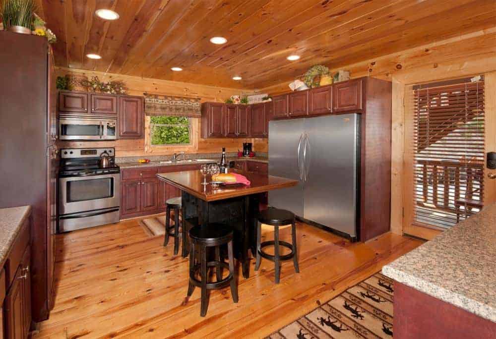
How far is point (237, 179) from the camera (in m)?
2.451
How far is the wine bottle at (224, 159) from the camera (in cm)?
297.7
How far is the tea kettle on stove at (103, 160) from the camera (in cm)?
441.4
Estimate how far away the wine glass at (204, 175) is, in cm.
288.3
